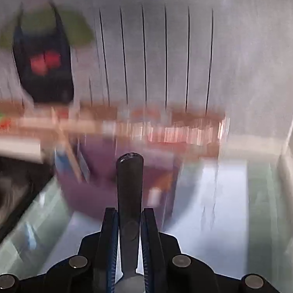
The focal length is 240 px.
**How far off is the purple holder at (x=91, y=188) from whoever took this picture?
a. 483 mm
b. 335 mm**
b. 335 mm

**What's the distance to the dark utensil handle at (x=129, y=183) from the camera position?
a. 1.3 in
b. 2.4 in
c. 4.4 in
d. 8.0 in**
c. 4.4 in

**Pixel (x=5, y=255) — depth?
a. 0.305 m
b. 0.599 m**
a. 0.305 m

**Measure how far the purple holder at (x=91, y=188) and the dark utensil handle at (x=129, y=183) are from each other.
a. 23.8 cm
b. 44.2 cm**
a. 23.8 cm

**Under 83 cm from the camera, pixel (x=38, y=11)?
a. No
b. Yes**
b. Yes

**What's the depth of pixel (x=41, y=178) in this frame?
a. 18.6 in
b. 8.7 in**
a. 18.6 in

